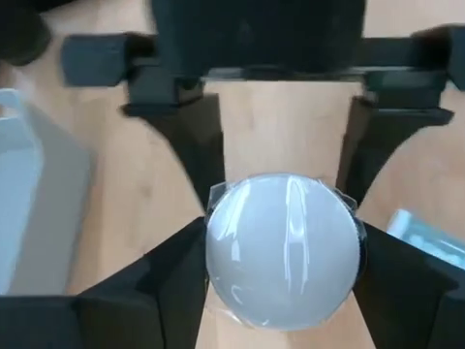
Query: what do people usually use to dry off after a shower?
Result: a towel
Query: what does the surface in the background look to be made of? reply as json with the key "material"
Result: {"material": "wood"}
Query: Guess how far the object at (283, 254) is from the lens.
Result: About 3.4 inches from the camera.
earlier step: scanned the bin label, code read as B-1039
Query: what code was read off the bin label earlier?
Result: The bin label code was B-1039.
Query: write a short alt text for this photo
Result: A black gripper holds a shiny, round white object above a light wooden surface.
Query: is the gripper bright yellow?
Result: no, it's black
